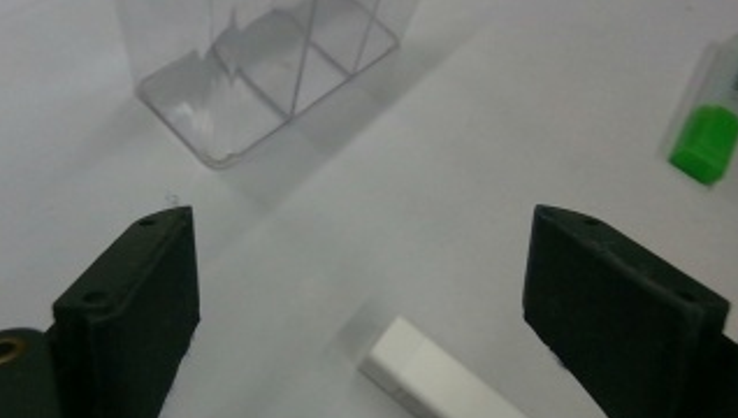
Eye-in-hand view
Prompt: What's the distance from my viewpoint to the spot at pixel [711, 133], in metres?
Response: approx. 0.268 metres

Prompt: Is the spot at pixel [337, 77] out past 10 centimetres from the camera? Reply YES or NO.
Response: YES

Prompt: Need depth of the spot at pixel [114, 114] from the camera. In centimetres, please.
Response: approx. 20.4 centimetres

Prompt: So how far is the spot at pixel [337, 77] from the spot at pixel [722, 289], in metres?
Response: approx. 0.197 metres

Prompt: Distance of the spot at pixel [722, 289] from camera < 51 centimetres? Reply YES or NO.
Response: YES

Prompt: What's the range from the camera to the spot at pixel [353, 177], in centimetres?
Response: approx. 21.9 centimetres

